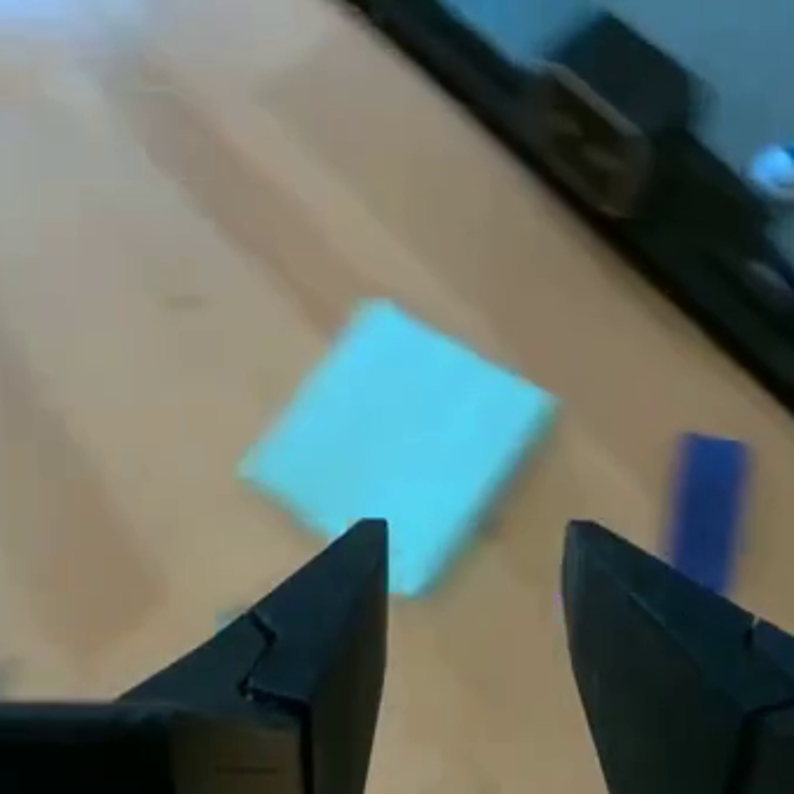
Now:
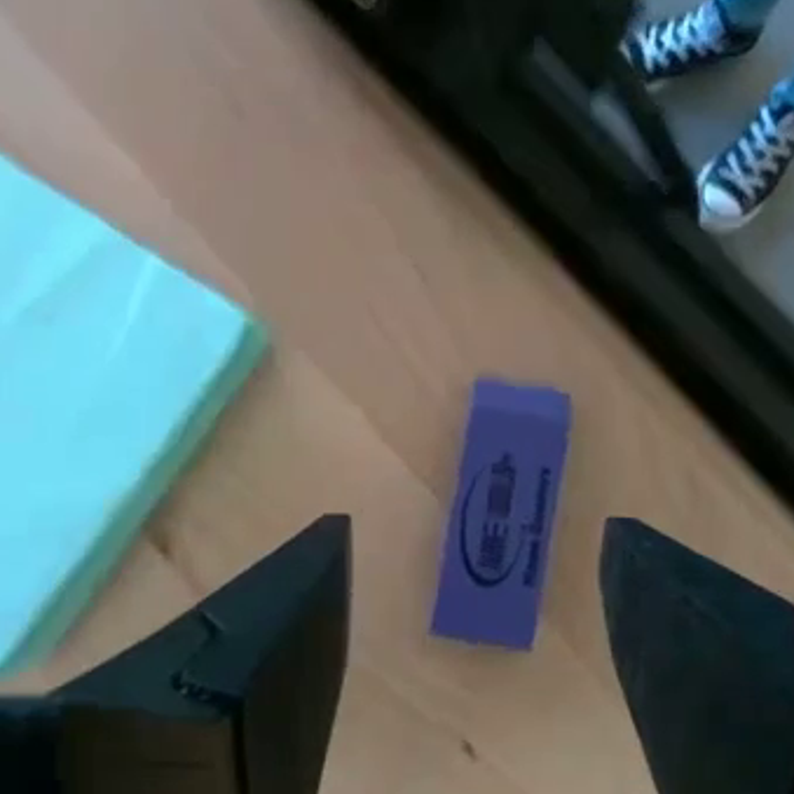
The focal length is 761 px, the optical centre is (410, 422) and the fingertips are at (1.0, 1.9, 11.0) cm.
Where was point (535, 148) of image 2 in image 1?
[717, 292]
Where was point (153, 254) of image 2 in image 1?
[490, 365]
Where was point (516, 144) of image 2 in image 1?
[705, 290]
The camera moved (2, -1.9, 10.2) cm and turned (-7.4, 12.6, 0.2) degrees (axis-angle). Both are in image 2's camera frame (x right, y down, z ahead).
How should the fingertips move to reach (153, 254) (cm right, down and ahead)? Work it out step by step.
In image 1: (490, 365)
Lens distortion: small
With the camera's turn undone = (490, 365) rotated by (7.4, -12.6, -0.2) degrees = (321, 264)
Shift in x = 321 − 153 = 168 px
Pixels from centre = 321 − 410 = -89 px
Depth = (focal length × move right − pixels from centre × move ahead) ÷ shift = (761 × 2 − (-89) × 10.2) ÷ 168 = (1522 − (-907.8)) ÷ 168 = 2429.8 ÷ 168 = 14.5 cm
Right of the camera = (x − centre x) × depth ÷ focal length = (153 − 410) × 14.5 ÷ 761 = -4.9 cm
Down from the camera = (y − centre y) × depth ÷ focal length = (254 − 422) × 14.5 ÷ 761 = -3.2 cm
From the fingertips = (right, down, depth) − fingertips = (-4.9, -3.2, 14.5) − (1.0, 1.9, 11.0) = (-5.9, -5.1, 3.5) cm
Would closing now pinch that exact spot? no
